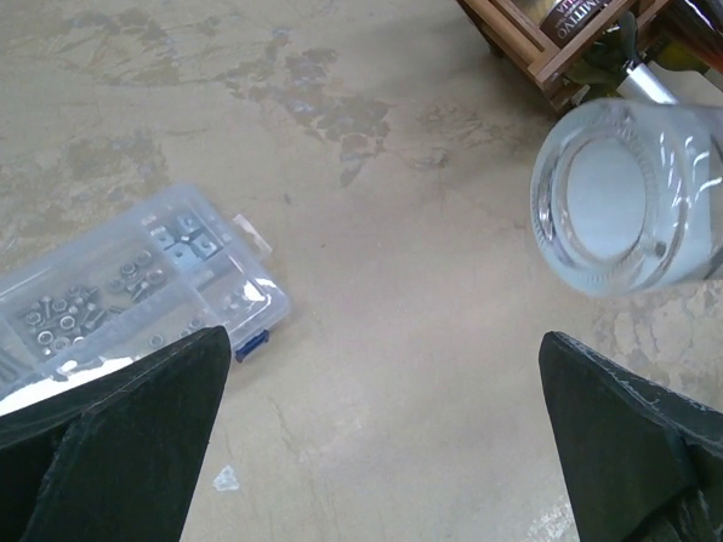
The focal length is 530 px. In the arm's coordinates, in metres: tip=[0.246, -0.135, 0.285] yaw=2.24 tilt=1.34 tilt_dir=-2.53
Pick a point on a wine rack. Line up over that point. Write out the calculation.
Wine rack: at (518, 41)
Going straight down, the gripper lands at: (307, 459)
Offset right in the image ≈ 0.121 m
Offset up in the image ≈ 0.289 m
Image right, in the arm's axes = (cos(yaw), sin(yaw)) = (cos(2.24), sin(2.24)) = (-0.620, 0.784)
Image up, in the arm's axes = (-sin(yaw), cos(yaw)) = (-0.784, -0.620)
Move = offset right · image right + offset up · image up = 0.121 · (-0.620, 0.784) + 0.289 · (-0.784, -0.620) = (-0.302, -0.084) m
Target = tip + move = (0.246, -0.135) + (-0.302, -0.084) = (-0.056, -0.219) m
Length of the move = √((-0.302)² + (-0.084)²) = 0.313 m
Lined up before the move (within 0.02 m)? 0.313 ≥ 0.02, so no
